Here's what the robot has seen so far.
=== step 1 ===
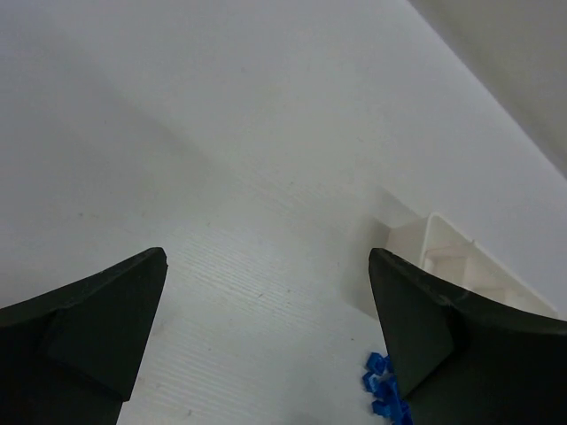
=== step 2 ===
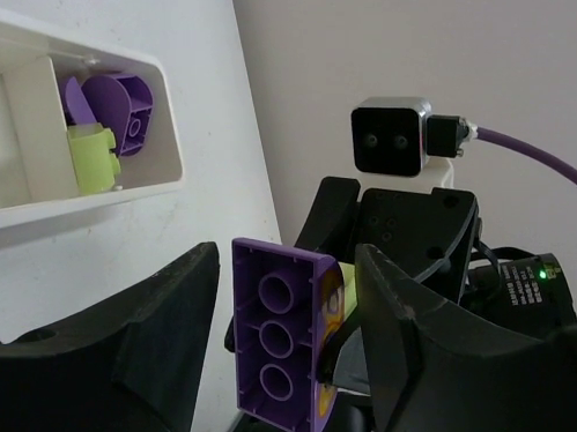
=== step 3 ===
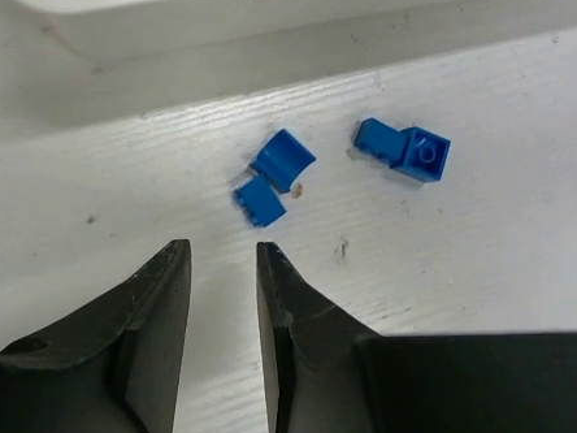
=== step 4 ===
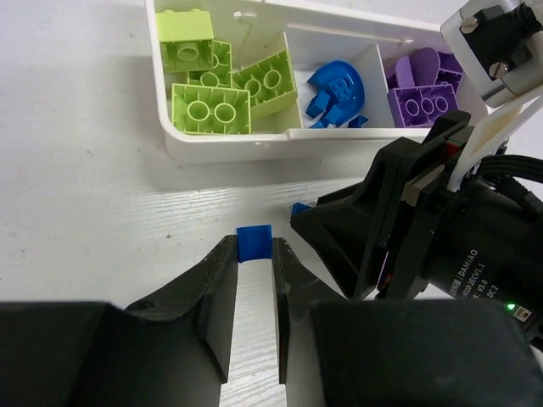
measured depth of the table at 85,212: 20.5 cm
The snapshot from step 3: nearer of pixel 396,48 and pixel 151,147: pixel 151,147
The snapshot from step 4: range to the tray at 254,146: 20.5 cm
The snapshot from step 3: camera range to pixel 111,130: 16.1 cm
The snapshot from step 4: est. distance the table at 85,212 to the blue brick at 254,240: 12.0 cm
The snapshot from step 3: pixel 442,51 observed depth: 19.9 cm
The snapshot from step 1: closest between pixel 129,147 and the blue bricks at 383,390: pixel 129,147
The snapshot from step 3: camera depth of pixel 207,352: 17.1 cm
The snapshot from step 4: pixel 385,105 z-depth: 26.7 cm
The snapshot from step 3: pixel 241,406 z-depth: 17.5 cm
